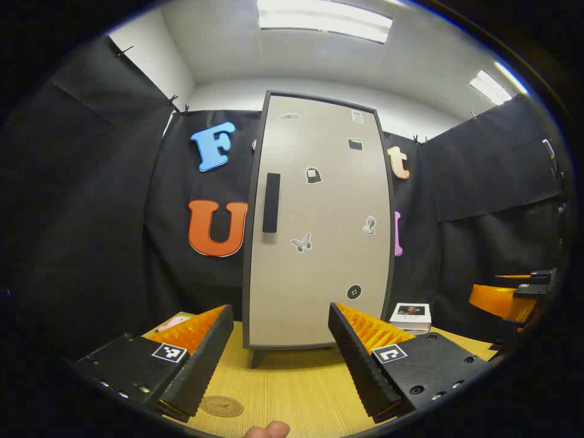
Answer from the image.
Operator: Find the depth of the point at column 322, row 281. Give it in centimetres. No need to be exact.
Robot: Estimated at 45 centimetres.
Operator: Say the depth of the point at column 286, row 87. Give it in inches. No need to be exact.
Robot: Around 57 inches.
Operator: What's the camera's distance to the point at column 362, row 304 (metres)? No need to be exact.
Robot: It's roughly 0.45 metres from the lens.
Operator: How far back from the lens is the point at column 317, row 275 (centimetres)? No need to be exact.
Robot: Maybe 45 centimetres.
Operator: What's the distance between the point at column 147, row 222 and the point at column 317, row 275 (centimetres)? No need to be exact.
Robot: Close to 88 centimetres.
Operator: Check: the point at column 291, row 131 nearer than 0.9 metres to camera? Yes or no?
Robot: yes
